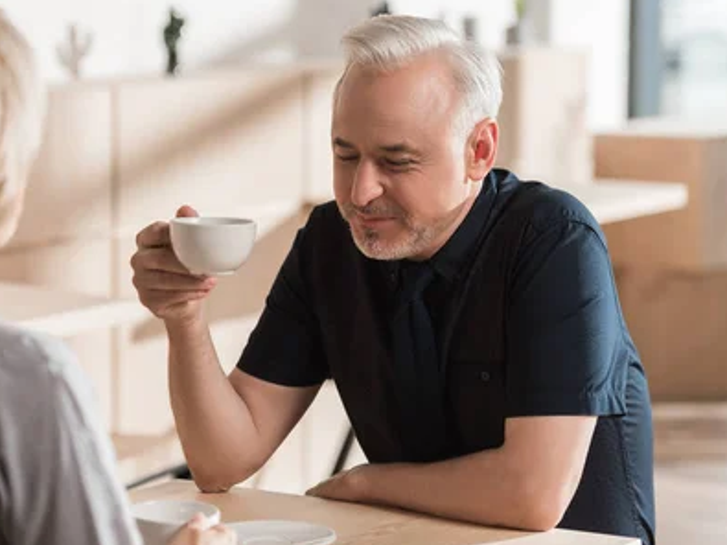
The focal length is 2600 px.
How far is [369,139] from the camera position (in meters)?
3.26

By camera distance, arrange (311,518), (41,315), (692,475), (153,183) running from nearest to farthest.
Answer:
(311,518) → (41,315) → (153,183) → (692,475)

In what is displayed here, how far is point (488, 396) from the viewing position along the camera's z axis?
3.25m

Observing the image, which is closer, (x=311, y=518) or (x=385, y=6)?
(x=311, y=518)

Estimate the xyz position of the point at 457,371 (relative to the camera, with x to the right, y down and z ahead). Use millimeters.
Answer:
(118, 124, 3279)

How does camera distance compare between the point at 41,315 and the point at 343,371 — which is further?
the point at 41,315

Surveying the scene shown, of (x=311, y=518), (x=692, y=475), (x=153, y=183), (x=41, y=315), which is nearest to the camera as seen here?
(x=311, y=518)

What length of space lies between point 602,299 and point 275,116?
383 cm

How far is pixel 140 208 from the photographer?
641 cm

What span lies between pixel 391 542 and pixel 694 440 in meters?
5.58

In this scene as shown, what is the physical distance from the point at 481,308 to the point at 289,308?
352 mm

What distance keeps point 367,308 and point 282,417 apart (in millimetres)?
236

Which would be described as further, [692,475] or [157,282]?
[692,475]

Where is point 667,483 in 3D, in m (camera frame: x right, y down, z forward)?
(0.89, 0.62, 7.68)

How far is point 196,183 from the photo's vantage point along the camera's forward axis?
6613 millimetres

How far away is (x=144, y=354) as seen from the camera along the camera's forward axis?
659cm

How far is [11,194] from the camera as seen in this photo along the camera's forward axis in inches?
80.2

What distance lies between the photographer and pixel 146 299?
323 centimetres

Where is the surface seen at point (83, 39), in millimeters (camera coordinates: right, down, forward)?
(-702, -584, 6526)

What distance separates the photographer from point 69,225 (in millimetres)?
6130

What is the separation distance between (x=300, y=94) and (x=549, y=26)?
2739 millimetres

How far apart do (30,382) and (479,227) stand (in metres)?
1.40

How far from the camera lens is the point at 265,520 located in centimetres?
302
